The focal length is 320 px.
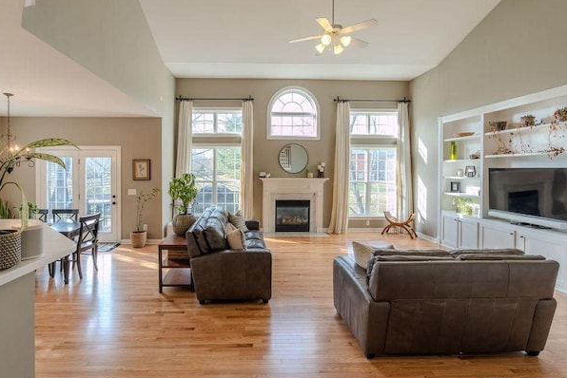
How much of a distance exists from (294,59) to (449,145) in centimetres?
372

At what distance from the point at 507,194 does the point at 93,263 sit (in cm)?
667

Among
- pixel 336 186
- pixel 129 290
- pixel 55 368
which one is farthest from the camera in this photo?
pixel 336 186

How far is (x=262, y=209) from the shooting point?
8073 millimetres

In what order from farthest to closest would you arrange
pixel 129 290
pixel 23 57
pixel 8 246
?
pixel 129 290 > pixel 23 57 > pixel 8 246

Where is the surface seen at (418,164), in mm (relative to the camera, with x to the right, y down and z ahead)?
(3270, -594, 7908)

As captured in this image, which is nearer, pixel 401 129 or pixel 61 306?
pixel 61 306

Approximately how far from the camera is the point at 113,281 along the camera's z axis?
4452mm

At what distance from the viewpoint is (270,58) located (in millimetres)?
6780

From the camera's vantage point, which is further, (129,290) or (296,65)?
(296,65)

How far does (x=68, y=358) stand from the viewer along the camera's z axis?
267 centimetres

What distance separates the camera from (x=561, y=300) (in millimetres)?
4026

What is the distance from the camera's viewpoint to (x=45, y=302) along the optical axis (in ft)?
12.3

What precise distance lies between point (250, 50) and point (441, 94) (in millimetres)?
4151

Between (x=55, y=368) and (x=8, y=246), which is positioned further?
(x=55, y=368)

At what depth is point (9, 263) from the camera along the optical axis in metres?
1.48

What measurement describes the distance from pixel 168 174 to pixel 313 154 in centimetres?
351

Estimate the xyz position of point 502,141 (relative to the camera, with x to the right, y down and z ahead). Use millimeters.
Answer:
(3815, -823, 5678)

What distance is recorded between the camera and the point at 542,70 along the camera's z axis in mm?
4603

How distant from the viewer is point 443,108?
22.5 ft

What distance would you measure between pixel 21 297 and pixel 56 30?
8.54ft

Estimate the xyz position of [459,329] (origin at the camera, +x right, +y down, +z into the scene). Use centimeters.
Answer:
(140, 112, 263)

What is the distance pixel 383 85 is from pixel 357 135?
1.40 m
